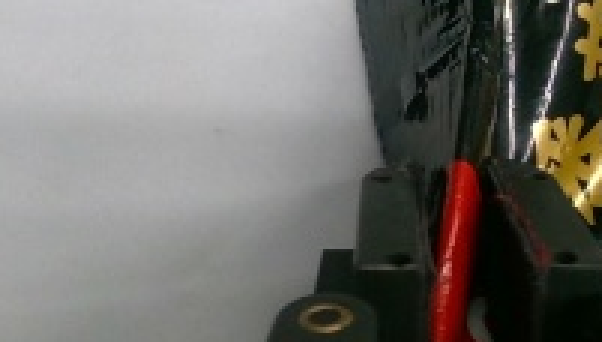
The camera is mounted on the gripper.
Which would the camera see as farther away: the surface at (444, 85) or the surface at (336, 124)? Tell me briefly.
The more distant is the surface at (336, 124).

Which one is more in the foreground, the surface at (453, 52) or the surface at (193, 106)? Tell me briefly.
The surface at (453, 52), I think.

From the camera, how far is the surface at (82, 82), in millimeters? A rough figure will do. Tell me briefly.
Roughly 121 millimetres from the viewpoint.

What is the depth value of the surface at (301, 196), in millimeters? A rough figure will do. Tell me briefly.
The camera is 122 millimetres from the surface at (301, 196).

